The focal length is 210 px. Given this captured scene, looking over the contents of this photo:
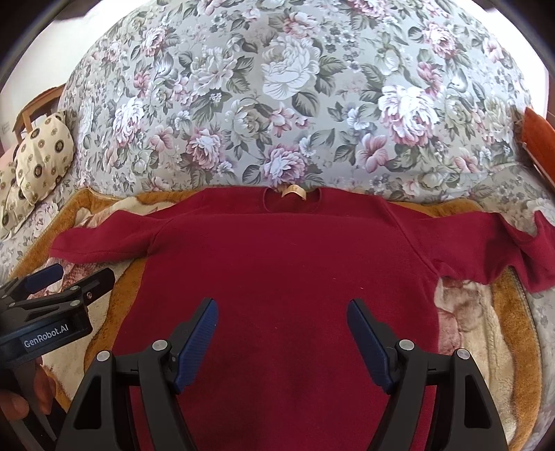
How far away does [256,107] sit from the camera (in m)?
0.314

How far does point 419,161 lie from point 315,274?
0.922ft

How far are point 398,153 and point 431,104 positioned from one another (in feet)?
0.431

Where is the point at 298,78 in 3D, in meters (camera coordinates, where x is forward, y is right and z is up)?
(0.286, 0.033, 0.288)

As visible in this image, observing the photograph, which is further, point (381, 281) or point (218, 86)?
point (218, 86)

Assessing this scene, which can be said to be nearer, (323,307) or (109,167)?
(323,307)

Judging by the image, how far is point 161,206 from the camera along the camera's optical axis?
38.4 centimetres

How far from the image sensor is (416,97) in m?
0.253

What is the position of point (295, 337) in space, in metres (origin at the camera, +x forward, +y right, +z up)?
(0.183, 0.015, -0.084)

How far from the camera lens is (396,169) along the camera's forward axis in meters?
0.315

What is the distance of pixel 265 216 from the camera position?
28.6 centimetres

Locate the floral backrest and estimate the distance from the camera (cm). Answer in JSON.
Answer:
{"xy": [295, 104], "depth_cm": 30.4}

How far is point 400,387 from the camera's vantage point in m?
0.050

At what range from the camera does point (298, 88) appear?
11.54 inches

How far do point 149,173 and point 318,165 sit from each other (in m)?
0.363

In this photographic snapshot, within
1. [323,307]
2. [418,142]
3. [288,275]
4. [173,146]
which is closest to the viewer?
[323,307]

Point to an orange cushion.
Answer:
[539,139]

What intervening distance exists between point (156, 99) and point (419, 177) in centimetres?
55.5

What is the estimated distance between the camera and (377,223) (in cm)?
26.9
